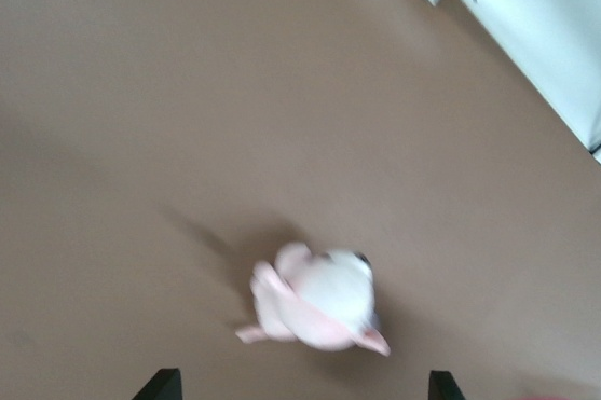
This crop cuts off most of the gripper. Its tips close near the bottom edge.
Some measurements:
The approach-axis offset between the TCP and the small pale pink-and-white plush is 25.2 cm.
